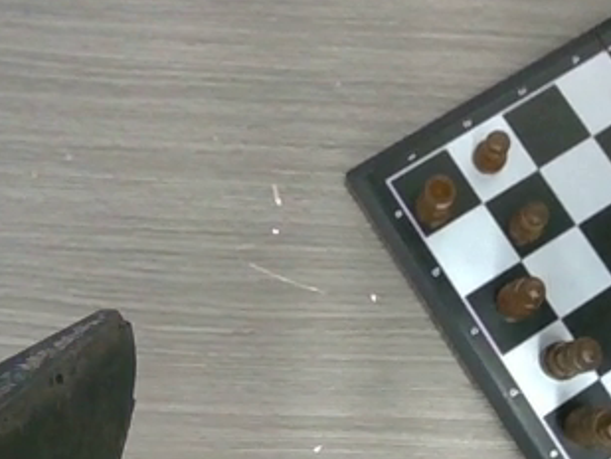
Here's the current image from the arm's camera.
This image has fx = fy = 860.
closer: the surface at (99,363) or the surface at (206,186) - the surface at (99,363)
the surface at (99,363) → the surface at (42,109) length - 0.31m
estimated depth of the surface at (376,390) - 0.39m
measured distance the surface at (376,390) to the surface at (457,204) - 0.09m
